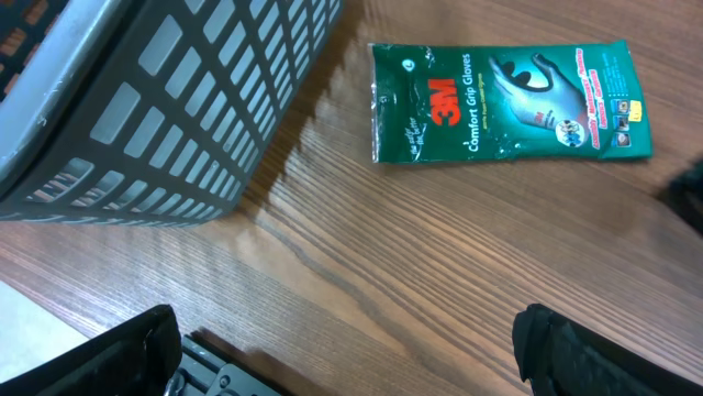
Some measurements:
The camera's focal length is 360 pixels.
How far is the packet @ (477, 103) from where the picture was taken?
38.0 cm
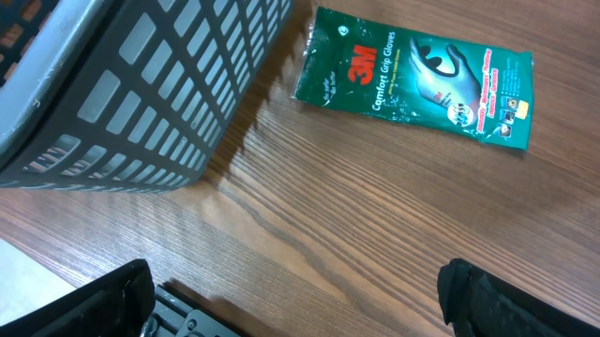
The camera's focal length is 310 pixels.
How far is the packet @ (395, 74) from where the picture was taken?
38.5 cm
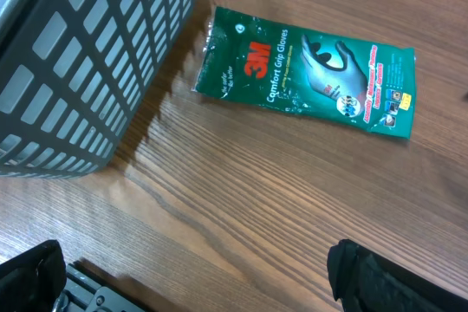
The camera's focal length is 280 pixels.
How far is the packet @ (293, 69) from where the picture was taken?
38.4 cm
